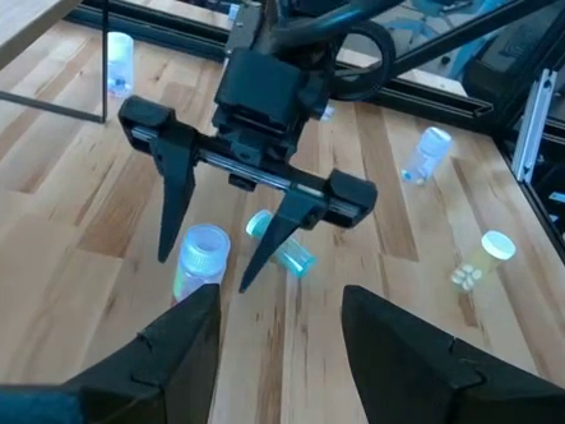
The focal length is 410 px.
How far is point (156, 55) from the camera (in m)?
0.561
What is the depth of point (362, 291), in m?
0.101
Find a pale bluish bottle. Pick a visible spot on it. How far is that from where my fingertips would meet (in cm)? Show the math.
Where the fingertips would meet: at (289, 305), depth ~ 11.0 cm
Pale bluish bottle: at (119, 40), depth ~ 43.3 cm
Ahead = object depth - fingertip depth = 43.3 - 11.0 = 32.3 cm
Right of the fingertips ~ -14.9 cm
Down from the fingertips ~ -22.2 cm
Straight-line distance = sqrt(ahead**2 + right**2 + down**2) = sqrt(32.3**2 + (-14.9)**2 + (-22.2)**2) = 41.9 cm
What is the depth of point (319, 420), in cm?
27.5
